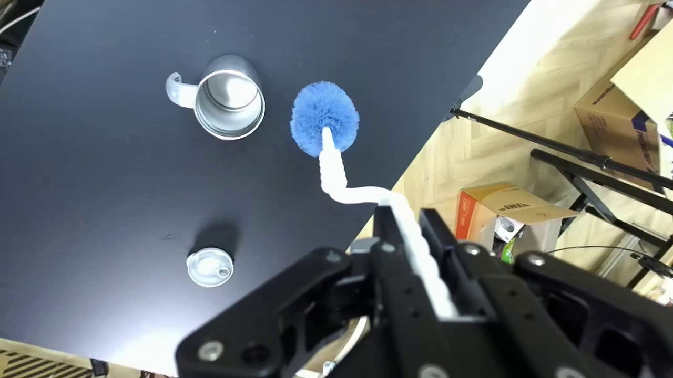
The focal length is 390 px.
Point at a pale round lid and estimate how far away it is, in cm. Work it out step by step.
Location: (206, 267)
Edges: (187, 271), (233, 263)
Span in the image = sqrt((233 - 187)^2 + (271 - 263)^2) = 47 px
Actual span: about 9.2 cm
Depth = focal length * actual span / span in the image = 390 * 9.2 / 47 = 76.3 cm
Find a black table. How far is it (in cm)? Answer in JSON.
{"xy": [115, 172], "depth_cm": 67.8}
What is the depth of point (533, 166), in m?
2.029
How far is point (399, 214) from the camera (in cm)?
15.6
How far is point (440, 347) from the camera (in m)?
0.076
